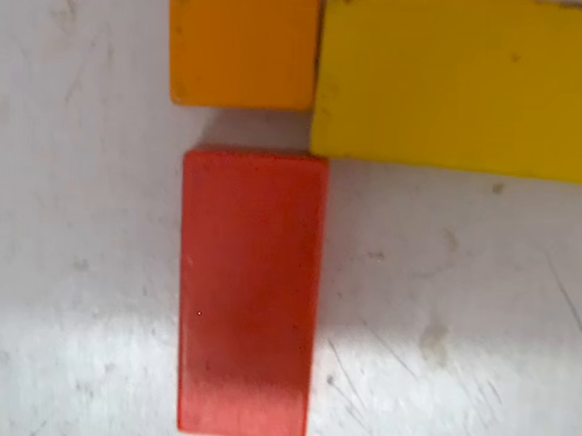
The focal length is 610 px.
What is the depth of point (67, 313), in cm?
14.8
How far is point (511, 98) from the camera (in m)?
0.114
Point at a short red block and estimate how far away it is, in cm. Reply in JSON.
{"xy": [250, 193], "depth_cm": 12.3}
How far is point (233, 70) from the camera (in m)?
0.118
